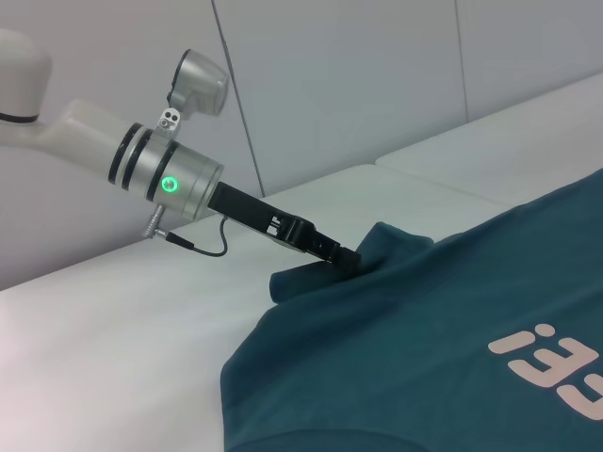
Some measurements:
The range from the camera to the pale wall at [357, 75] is 35 inches.
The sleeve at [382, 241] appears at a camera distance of 23 inches.
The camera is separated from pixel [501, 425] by 14 inches.
